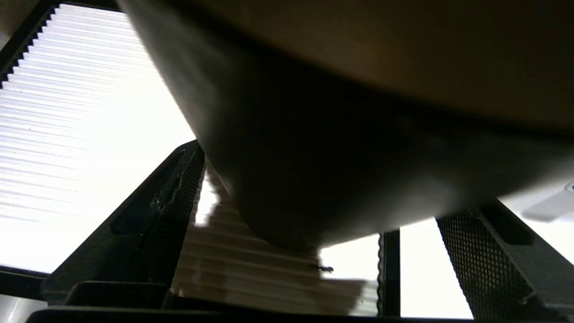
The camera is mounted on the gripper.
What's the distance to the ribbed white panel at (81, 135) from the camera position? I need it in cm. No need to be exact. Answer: Roughly 14 cm.
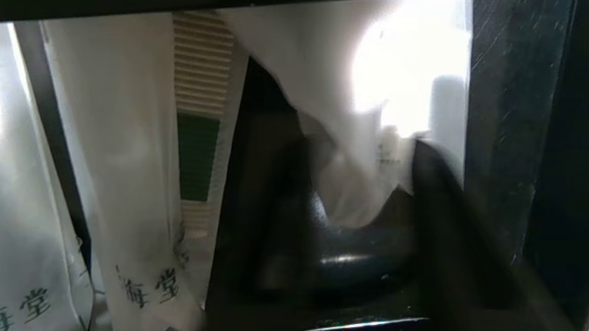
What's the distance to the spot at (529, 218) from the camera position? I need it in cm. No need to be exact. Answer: Roughly 17 cm.
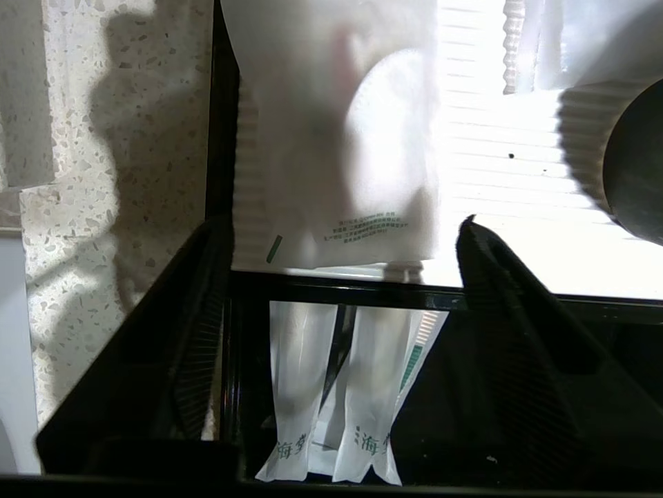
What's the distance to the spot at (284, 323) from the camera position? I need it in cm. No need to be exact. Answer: Roughly 21 cm.
